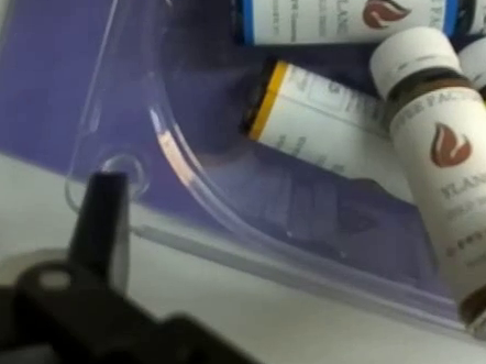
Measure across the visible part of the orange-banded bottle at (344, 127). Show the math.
True span: about 2.4 cm
Endpoints: (326, 171), (359, 91)
Span in pixels = sqrt((359 - 326)^2 + (171 - 91)^2) = 87 px
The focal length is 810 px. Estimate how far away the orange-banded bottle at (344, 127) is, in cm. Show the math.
Depth = focal length * true span / span in pixels = 810 * 2.4 / 87 = 22.3 cm
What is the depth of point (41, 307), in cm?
10.9
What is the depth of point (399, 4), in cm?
20.9
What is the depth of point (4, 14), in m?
0.248
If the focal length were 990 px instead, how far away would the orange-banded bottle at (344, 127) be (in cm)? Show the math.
Depth = focal length * true span / span in pixels = 990 * 2.4 / 87 = 27.3 cm
